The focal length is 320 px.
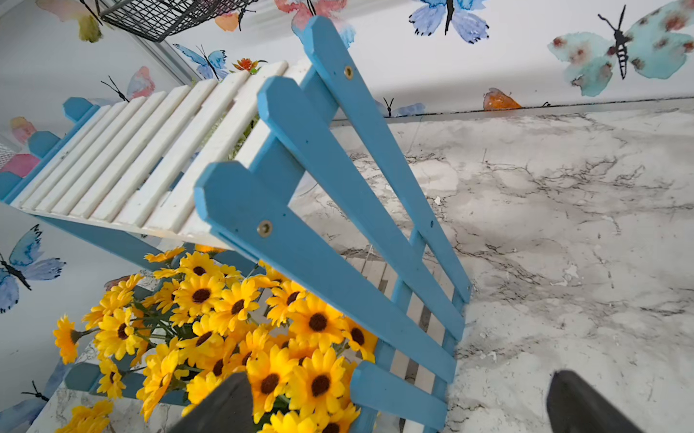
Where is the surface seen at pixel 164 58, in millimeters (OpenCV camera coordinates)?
(-384, -321, 755)

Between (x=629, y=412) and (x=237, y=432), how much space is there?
0.296 meters

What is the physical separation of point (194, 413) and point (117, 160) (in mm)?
190

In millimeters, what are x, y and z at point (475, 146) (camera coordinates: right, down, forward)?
(186, -94, 440)

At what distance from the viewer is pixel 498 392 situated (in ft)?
0.929

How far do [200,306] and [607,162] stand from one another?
1.434 feet

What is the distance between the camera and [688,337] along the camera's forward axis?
0.228 metres

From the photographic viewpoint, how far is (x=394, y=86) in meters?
0.542

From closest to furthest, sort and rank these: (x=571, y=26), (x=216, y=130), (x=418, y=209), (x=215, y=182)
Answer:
(x=215, y=182) → (x=216, y=130) → (x=418, y=209) → (x=571, y=26)

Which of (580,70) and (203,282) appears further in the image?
(580,70)

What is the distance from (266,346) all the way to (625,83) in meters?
0.486

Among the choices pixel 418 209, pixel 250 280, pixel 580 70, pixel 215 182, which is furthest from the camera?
pixel 580 70

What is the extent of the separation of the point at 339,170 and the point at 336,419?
126mm

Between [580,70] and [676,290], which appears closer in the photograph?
[676,290]

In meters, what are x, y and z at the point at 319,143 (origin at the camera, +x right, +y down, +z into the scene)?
(-0.011, -0.030, 0.145)

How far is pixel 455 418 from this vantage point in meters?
0.292

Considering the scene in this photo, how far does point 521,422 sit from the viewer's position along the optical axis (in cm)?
26.4

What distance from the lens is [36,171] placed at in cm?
30.0

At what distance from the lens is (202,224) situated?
13.5 centimetres

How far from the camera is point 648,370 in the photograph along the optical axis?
232 mm

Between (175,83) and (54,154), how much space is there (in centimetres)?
56.2

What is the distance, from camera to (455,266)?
0.298 meters

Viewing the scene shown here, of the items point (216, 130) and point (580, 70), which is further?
point (580, 70)
